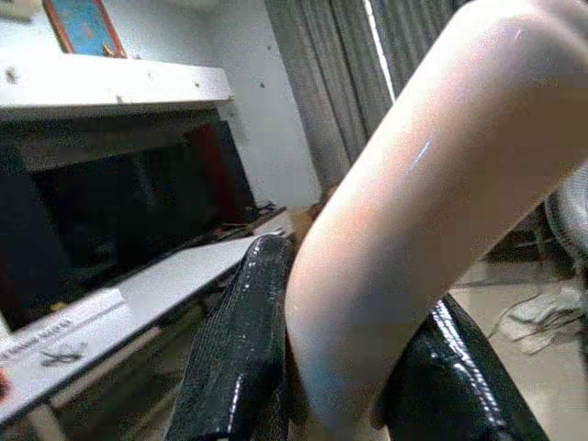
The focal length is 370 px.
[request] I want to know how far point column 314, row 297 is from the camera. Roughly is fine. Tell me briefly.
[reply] The camera sees point column 314, row 297 at a depth of 6 cm.
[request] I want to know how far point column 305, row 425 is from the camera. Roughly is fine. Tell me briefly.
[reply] The camera sees point column 305, row 425 at a depth of 7 cm.
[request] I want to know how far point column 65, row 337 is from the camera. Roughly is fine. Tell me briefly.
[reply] The camera sees point column 65, row 337 at a depth of 104 cm.
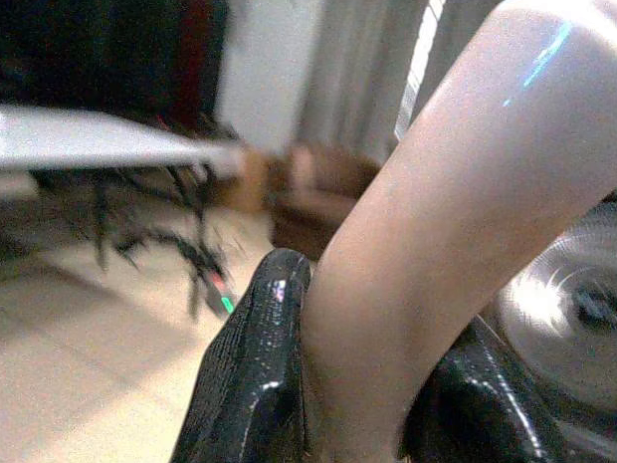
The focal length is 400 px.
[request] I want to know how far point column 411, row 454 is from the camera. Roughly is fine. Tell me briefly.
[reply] The camera sees point column 411, row 454 at a depth of 7 cm.
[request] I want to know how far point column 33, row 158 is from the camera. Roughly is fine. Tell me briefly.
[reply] The camera sees point column 33, row 158 at a depth of 87 cm.
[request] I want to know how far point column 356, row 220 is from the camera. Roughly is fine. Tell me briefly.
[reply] The camera sees point column 356, row 220 at a depth of 6 cm.
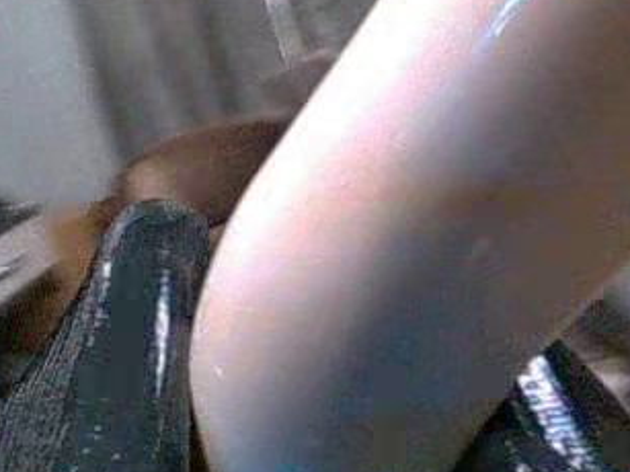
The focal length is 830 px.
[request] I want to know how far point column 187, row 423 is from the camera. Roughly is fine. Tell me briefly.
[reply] The camera sees point column 187, row 423 at a depth of 6 cm.
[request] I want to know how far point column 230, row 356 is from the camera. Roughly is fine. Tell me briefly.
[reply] The camera sees point column 230, row 356 at a depth of 6 cm.
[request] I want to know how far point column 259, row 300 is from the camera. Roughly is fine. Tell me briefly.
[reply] The camera sees point column 259, row 300 at a depth of 6 cm.
